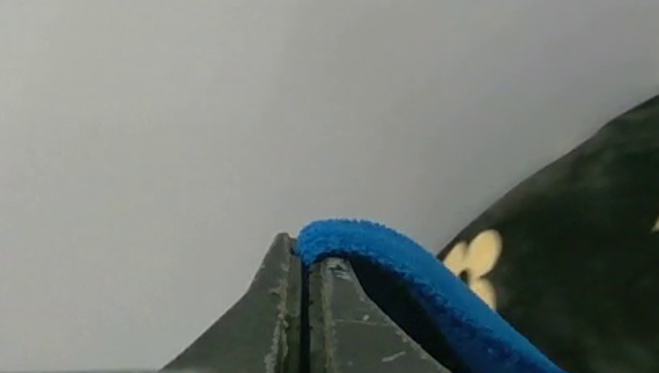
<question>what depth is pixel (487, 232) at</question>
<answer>about 664 mm</answer>
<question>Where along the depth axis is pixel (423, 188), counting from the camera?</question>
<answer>about 746 mm</answer>
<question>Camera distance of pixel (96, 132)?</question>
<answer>about 624 mm</answer>
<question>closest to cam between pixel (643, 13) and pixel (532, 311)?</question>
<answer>pixel (532, 311)</answer>
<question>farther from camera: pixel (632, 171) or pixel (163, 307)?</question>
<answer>pixel (163, 307)</answer>
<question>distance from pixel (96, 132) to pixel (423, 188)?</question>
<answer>about 335 mm</answer>
